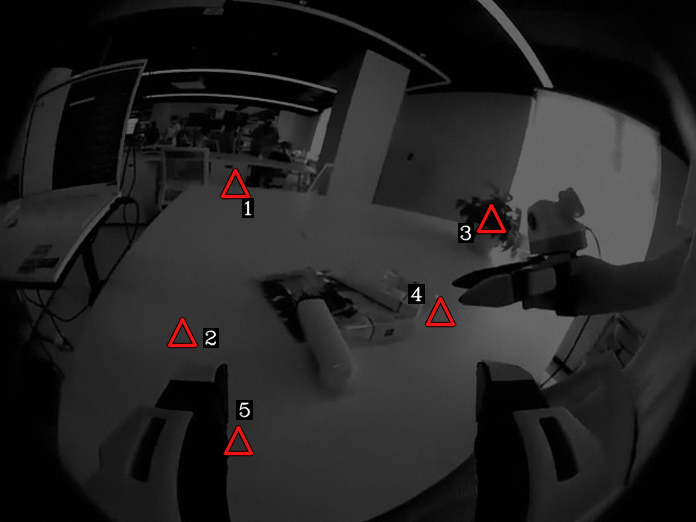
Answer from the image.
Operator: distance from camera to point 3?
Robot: ~93.6 centimetres
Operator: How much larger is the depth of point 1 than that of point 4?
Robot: ~160.2 centimetres
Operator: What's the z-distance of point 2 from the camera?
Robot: ~22.7 centimetres
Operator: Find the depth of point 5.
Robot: ~14.3 centimetres
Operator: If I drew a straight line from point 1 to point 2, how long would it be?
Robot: ~224.6 centimetres
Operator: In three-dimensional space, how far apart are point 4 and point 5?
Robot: ~42.0 centimetres
